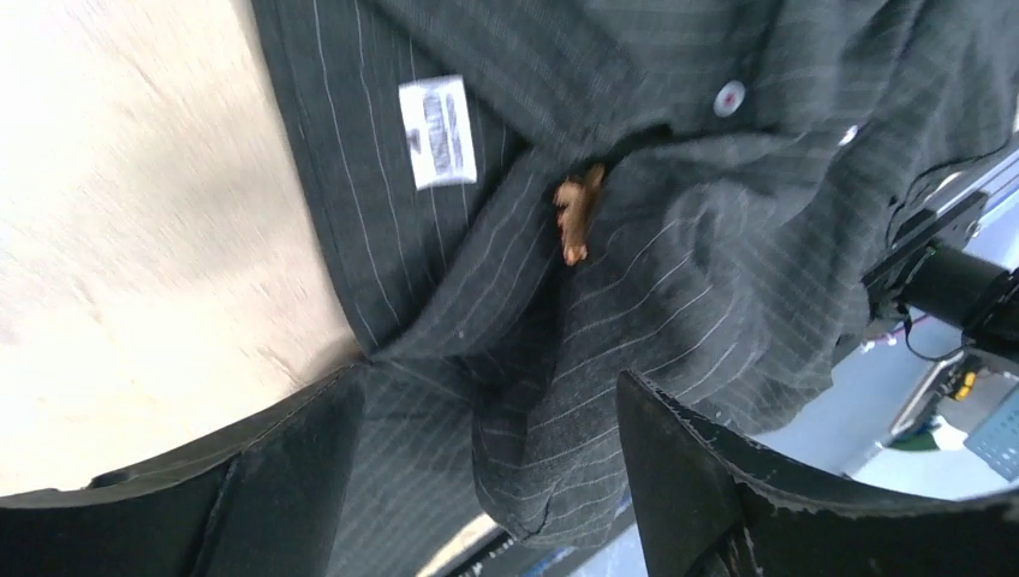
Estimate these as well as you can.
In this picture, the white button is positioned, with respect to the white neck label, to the right.
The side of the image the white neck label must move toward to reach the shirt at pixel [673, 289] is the right.
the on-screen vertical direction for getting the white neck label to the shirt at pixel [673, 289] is down
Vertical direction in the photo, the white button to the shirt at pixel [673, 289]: down.
